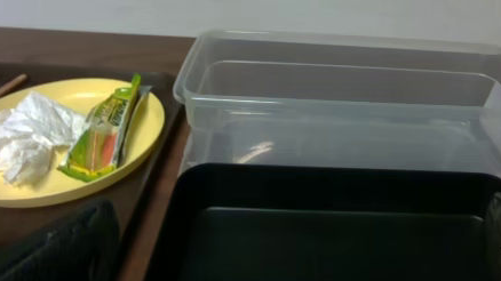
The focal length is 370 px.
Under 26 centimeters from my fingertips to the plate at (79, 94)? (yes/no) no
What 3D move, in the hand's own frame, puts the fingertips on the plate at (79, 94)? left 24.1 centimeters, then down 10.1 centimeters, then forward 30.2 centimeters
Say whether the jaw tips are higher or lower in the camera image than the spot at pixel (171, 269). higher
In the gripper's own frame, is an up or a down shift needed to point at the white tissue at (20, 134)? down
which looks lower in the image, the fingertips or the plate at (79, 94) the fingertips
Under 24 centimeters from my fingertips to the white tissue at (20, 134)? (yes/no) no
